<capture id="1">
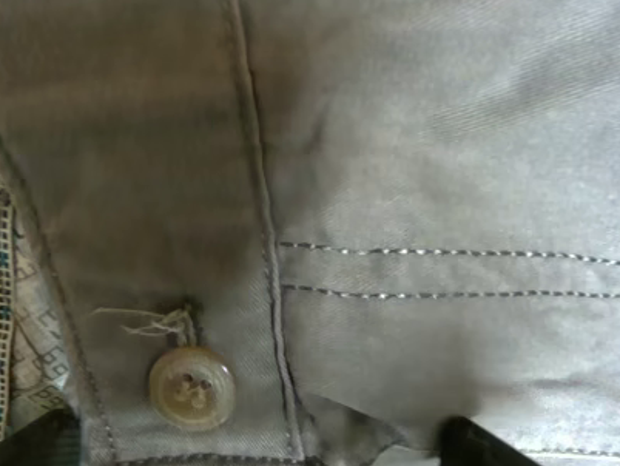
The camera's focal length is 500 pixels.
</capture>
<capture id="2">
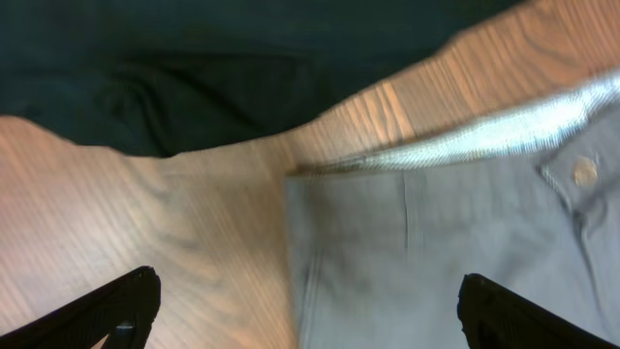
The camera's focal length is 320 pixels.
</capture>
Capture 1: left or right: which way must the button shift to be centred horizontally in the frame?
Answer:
right
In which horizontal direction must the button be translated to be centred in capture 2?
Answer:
left
